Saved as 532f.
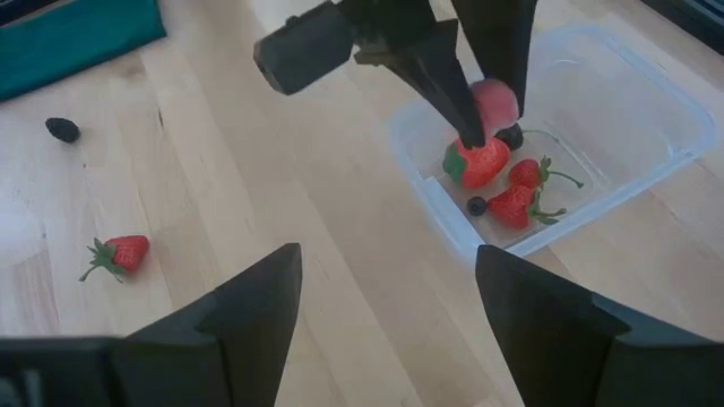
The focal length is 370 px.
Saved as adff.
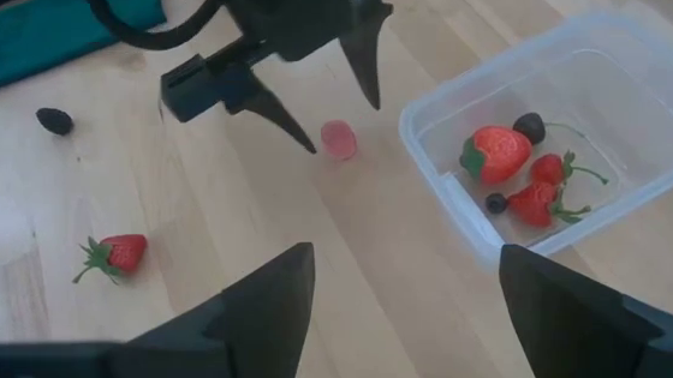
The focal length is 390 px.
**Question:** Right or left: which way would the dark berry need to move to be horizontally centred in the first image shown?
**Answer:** Right.

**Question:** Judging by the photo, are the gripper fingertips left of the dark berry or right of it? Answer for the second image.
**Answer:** Right.

